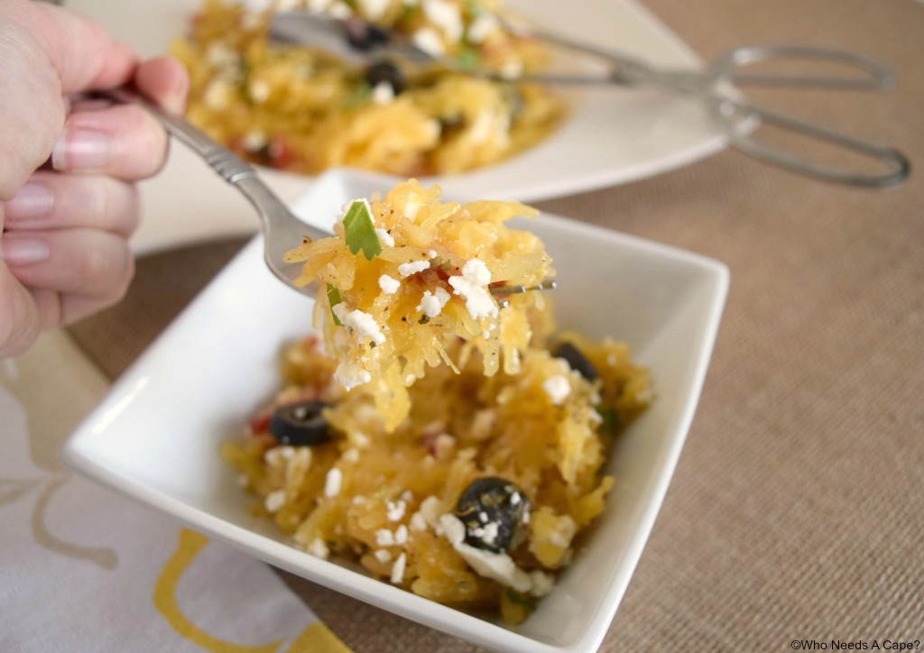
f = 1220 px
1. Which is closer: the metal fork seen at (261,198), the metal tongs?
Going with the metal fork.
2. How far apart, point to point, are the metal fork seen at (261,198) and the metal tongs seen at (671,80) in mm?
roughly 187 millimeters
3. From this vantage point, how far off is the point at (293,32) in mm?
Maybe 454 millimeters.
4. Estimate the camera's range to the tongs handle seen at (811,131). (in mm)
Its depth is about 406 millimeters.
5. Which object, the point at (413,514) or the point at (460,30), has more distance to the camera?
The point at (460,30) is more distant.
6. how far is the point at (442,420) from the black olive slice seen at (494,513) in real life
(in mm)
Roughly 45 millimeters in a straight line.
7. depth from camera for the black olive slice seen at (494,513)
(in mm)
Somewhere near 274 millimeters.
